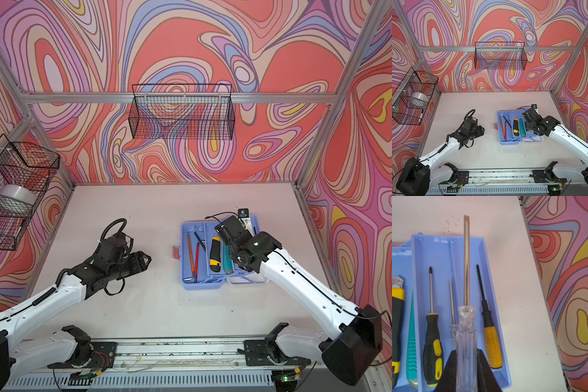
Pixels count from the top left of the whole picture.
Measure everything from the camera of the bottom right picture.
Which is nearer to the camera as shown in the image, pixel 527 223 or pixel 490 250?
pixel 490 250

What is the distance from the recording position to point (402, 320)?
0.506 ft

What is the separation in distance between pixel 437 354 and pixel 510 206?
53.6 cm

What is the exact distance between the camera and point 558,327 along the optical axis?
18.06 inches

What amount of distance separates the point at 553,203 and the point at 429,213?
1.414ft

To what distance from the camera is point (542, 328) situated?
387 mm

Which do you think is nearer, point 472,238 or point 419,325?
point 419,325

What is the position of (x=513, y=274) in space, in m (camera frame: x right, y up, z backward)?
(0.070, 0.061, -0.387)

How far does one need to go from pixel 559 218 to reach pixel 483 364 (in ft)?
1.685

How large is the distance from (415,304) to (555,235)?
497 mm

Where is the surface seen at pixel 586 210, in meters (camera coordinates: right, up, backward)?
(0.256, 0.217, -0.371)

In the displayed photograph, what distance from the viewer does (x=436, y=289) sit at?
165 mm

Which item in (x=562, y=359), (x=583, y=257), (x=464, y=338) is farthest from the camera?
(x=562, y=359)

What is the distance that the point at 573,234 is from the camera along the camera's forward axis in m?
0.400

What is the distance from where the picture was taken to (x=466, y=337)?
0.084 metres

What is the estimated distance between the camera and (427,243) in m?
0.170

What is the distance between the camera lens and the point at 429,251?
17.3 centimetres
